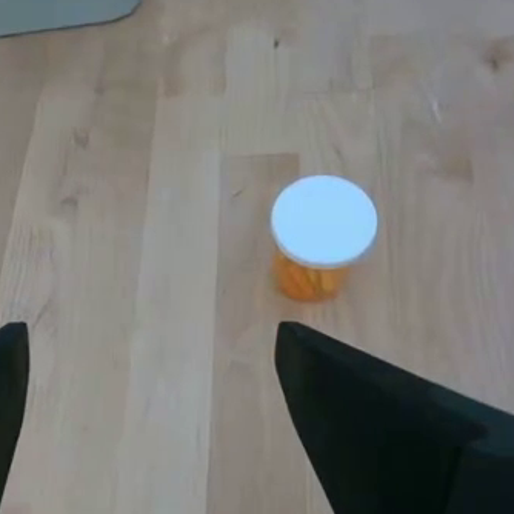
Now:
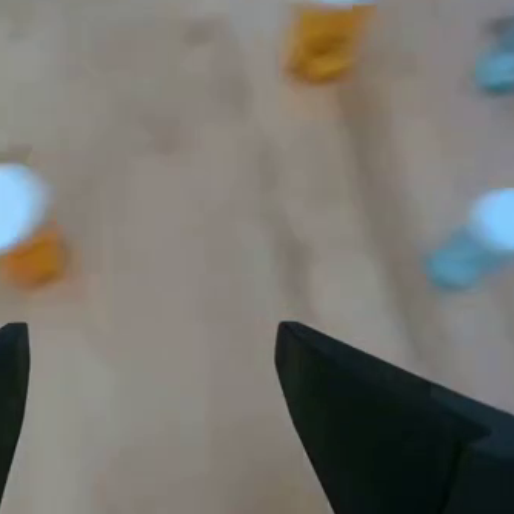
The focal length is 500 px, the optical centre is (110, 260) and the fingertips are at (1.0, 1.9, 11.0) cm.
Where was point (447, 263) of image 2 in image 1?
out of view
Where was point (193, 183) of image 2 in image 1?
[492, 217]
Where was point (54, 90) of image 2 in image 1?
[323, 100]
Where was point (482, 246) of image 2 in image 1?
out of view
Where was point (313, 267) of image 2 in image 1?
out of view
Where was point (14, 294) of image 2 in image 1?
[283, 304]
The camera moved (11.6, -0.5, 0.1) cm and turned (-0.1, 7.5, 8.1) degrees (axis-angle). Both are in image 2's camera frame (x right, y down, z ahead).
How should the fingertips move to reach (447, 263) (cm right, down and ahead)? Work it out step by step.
Match in image 1: out of view, so can't triangulate
Depth ≈ 22.9 cm
Right of the camera ≈ 15.6 cm
Down from the camera ≈ 0.2 cm
From the fingertips = (right, down, depth) - fingertips = (15.6, 0.2, 22.9) - (1.0, 1.9, 11.0) = (14.6, -1.7, 11.9) cm
Would closing now pinch that exact spot? no
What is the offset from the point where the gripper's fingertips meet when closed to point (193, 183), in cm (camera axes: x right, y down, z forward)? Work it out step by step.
Match in image 1: (492, 217)
Lens distortion: small
With the camera's turn undone = (492, 217) rotated by (0.1, -7.5, -8.1) degrees = (389, 175)
Disparity in x = 389 - 193 = 196 px
Pixels from centre = 389 - 110 = 279 px
Depth = (focal length × move right - pixels from centre × move ahead) / disparity = (500 × 11.6 - 279 × 0.1) / 196 = (5800 - 27.9) / 196 = 5772.1 / 196 = 29.4 cm
Right of the camera = (x - centre x) × depth / focal length = (193 - 110) × 29.4 / 500 = 4.9 cm
Down from the camera = (y - centre y) × depth / focal length = (183 - 260) × 29.4 / 500 = -4.5 cm
From the fingertips = (right, down, depth) - fingertips = (4.9, -4.5, 29.4) - (1.0, 1.9, 11.0) = (3.9, -6.4, 18.4) cm
Would closing now pinch that exact spot? no
